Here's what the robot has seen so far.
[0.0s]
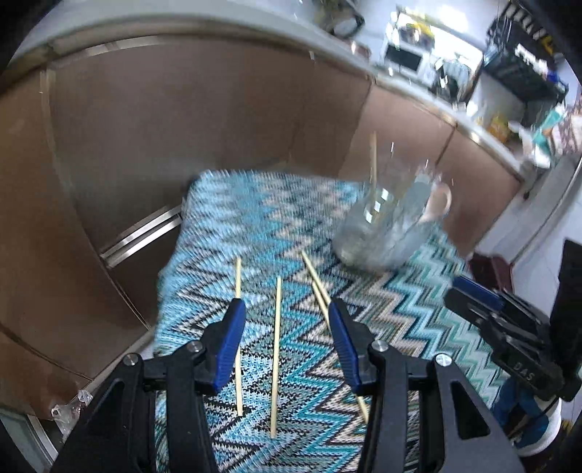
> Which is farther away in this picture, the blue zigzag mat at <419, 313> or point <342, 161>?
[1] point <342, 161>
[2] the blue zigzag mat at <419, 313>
1
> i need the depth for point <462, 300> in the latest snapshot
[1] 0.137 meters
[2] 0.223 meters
1
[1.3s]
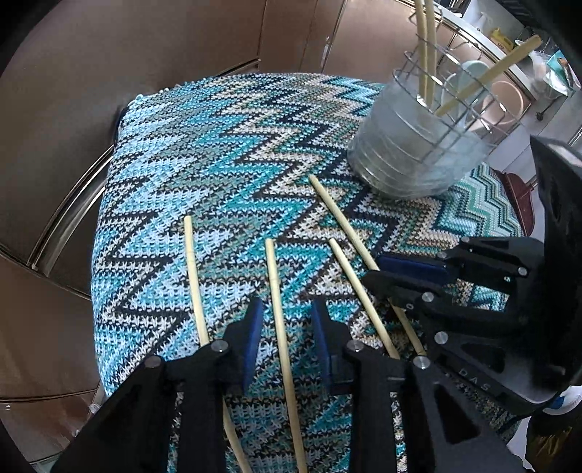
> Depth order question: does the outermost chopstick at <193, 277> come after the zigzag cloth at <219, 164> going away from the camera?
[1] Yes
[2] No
2
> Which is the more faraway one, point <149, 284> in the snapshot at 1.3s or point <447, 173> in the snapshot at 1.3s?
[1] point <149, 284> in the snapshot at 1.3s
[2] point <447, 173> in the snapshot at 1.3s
2
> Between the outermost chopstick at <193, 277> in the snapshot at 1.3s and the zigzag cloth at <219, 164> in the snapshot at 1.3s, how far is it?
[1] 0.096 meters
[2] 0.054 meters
1
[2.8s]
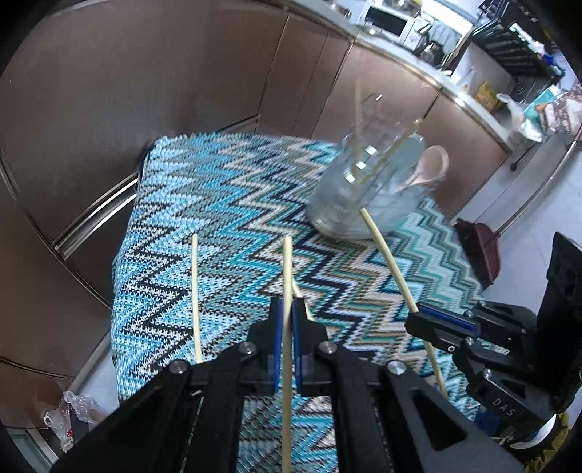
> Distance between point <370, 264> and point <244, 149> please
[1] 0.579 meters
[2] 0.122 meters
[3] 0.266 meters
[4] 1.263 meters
3
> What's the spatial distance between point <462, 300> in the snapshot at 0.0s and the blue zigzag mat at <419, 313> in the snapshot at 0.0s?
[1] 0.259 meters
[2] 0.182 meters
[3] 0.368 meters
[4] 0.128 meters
2
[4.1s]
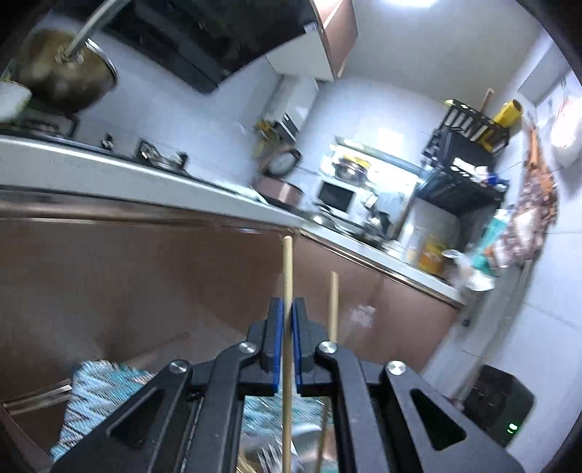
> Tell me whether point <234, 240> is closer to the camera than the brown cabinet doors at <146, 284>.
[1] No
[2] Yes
1
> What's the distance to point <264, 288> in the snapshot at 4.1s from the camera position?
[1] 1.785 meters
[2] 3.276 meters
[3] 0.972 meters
3
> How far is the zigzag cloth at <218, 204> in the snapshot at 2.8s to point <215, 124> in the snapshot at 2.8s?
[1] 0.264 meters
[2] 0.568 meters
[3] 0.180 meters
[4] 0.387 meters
1
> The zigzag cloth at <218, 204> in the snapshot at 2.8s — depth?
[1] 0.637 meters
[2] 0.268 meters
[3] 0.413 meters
2
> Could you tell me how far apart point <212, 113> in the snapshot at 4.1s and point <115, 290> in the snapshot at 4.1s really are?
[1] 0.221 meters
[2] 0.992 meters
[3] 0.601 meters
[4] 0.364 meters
2
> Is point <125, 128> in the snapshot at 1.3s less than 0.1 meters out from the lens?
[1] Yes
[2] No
2
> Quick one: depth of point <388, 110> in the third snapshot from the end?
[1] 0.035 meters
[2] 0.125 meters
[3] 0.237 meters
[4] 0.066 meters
2
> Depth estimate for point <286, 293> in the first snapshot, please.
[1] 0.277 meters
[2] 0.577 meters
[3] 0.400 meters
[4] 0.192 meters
1
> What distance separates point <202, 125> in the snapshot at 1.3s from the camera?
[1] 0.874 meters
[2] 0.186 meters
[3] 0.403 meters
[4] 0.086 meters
2
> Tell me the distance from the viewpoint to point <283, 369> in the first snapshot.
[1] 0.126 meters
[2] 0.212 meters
2
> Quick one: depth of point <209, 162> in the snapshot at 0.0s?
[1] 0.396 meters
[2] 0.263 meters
1
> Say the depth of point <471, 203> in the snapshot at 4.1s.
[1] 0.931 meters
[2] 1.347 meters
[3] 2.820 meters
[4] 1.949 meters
1
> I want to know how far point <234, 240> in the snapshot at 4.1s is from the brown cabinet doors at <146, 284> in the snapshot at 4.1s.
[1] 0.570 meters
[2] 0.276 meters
2
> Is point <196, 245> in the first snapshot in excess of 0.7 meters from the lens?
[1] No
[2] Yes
1
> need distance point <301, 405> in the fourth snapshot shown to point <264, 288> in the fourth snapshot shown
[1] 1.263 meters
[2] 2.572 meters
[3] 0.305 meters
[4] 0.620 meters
4
